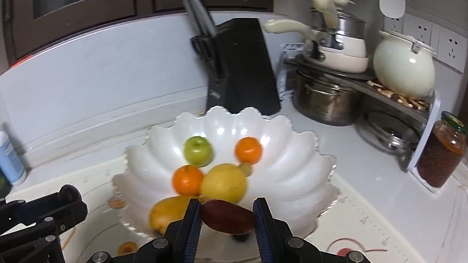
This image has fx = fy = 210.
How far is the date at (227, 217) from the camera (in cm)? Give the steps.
Physical span ≈ 1.8 cm
Edge pixels: (222, 232), (232, 203)
Span in the image = √((232 − 222)² + (232 − 203)²) = 31 px
Depth = focal length × physical span ÷ span in the image = 210 × 1.8 ÷ 31 = 12.2 cm
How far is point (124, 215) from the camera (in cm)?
18.7
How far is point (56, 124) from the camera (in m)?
0.353
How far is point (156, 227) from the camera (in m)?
0.206
